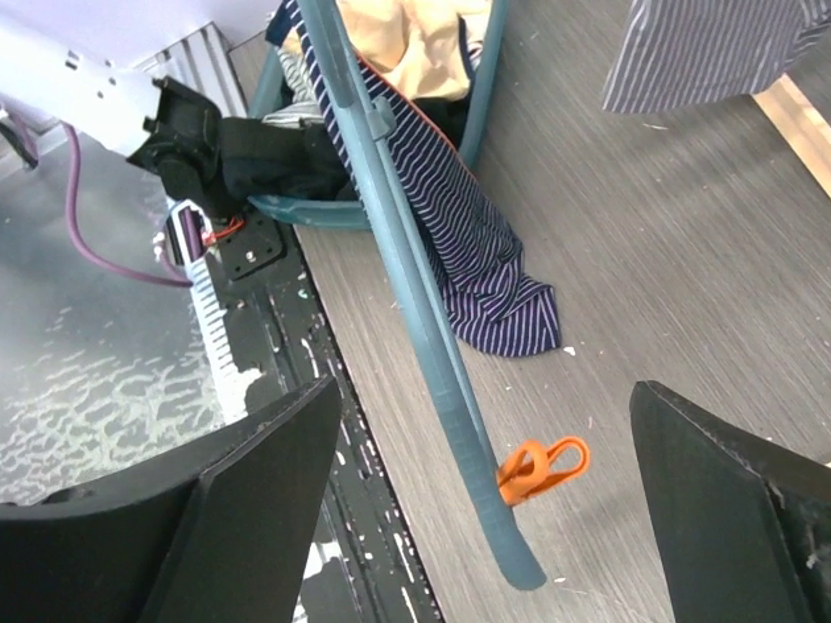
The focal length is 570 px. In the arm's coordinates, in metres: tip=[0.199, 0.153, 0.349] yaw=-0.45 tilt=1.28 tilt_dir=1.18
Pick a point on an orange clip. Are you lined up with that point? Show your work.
Orange clip: at (525, 487)
Going straight down, the gripper lands at: (574, 508)
Error right in the image ≈ -0.004 m
Error up in the image ≈ -0.013 m (measured parallel to the ground, though from here the point appears above the landing spot)
Image right, in the arm's axes = (cos(yaw), sin(yaw)) = (cos(-0.45), sin(-0.45)) = (0.900, -0.435)
Image up, in the arm's axes = (-sin(yaw), cos(yaw)) = (0.435, 0.900)
Move = error right × image right + error up × image up = -0.004 × (0.900, -0.435) + (-0.013) × (0.435, 0.900) = (-0.009, -0.010) m
Goal = tip + move = (0.199, 0.153) + (-0.009, -0.010) = (0.190, 0.143) m
Distance to move = √((-0.009)² + (-0.010)²) = 0.013 m
Lined up (within 0.02 m)? 0.013 < 0.02, so yes
